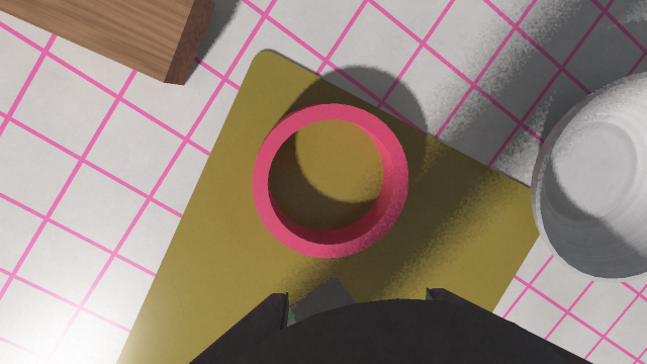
In camera coordinates, the point at (32, 40) has a depth of 207 mm.
The z-distance from the camera to the bowl at (596, 184) is 266 mm.
The camera sees the point at (218, 171) at a depth of 234 mm.
